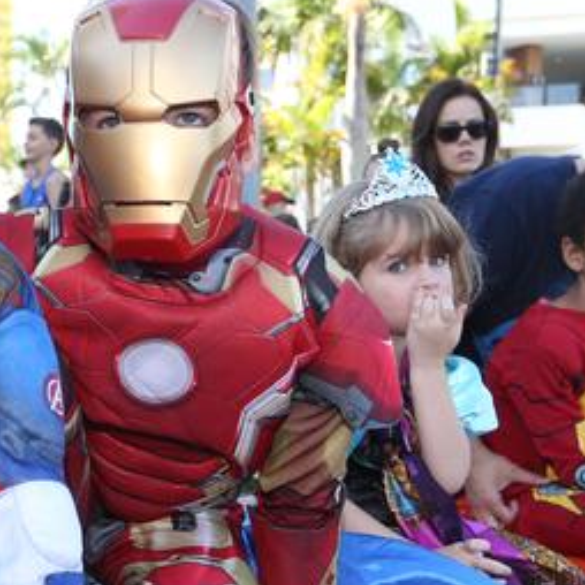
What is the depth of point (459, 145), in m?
3.615
